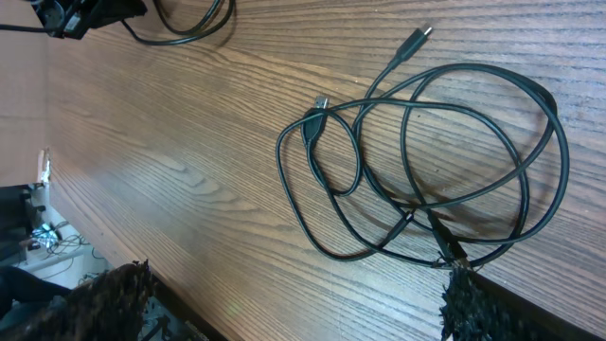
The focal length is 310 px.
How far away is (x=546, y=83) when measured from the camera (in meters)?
0.199

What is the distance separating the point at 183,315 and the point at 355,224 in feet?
1.027

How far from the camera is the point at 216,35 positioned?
35.4 cm

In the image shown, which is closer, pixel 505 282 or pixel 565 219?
pixel 565 219

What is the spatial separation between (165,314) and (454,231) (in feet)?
1.337

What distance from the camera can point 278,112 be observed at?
1.047 feet

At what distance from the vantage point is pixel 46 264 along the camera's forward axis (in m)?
2.931

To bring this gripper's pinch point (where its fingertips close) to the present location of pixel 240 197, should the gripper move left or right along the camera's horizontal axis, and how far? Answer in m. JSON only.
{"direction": "left", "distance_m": 0.072}

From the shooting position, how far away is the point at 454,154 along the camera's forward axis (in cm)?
23.4

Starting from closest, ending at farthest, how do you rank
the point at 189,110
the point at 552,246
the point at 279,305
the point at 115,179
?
the point at 552,246, the point at 279,305, the point at 189,110, the point at 115,179

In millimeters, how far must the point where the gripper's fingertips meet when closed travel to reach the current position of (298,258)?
243

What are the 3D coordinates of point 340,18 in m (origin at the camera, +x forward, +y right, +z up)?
(0.270, 0.035, 0.133)

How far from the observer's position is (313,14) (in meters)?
0.283

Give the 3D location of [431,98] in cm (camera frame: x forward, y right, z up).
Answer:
(23.8, 10.2, 5.5)

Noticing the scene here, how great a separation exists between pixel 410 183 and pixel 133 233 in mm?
470

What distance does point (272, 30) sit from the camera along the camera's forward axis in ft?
1.019

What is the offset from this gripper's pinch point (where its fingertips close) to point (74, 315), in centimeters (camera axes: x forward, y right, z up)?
(-3.1, -4.7, 0.4)

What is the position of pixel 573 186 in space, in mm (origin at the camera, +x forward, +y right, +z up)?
(198, 178, -11)

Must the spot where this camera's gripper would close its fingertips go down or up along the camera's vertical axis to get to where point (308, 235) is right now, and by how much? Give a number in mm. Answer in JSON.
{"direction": "down", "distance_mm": 34}

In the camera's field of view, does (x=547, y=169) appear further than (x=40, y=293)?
No

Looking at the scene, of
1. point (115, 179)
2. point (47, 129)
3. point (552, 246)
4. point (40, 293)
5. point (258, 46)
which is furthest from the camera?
point (40, 293)

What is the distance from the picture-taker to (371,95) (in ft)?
0.865

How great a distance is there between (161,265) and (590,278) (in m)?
0.505

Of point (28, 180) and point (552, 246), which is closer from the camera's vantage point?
point (552, 246)

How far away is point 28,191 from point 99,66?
3.986 m

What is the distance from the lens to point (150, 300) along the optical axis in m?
0.464

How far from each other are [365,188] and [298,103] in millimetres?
106
